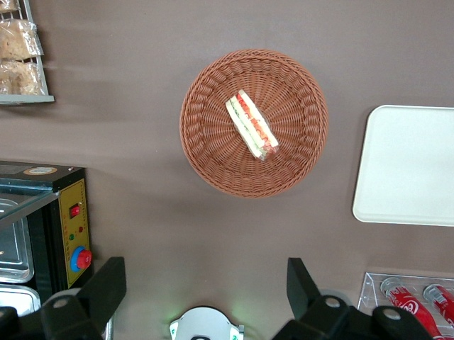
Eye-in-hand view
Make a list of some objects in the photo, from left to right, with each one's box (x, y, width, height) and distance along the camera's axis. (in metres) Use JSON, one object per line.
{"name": "plastic-wrapped bread", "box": [0, 19, 43, 41], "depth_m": 0.532}
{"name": "plastic-wrapped bread", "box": [0, 61, 45, 34], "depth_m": 0.550}
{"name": "black yellow toaster oven", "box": [0, 161, 92, 145], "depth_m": 0.547}
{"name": "brown wicker basket", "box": [180, 50, 148, 148], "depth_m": 0.569}
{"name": "wrapped sandwich", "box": [226, 90, 53, 71], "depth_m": 0.502}
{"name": "white tray", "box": [353, 106, 101, 120], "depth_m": 0.609}
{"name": "red soda bottle", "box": [380, 277, 64, 62], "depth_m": 0.662}

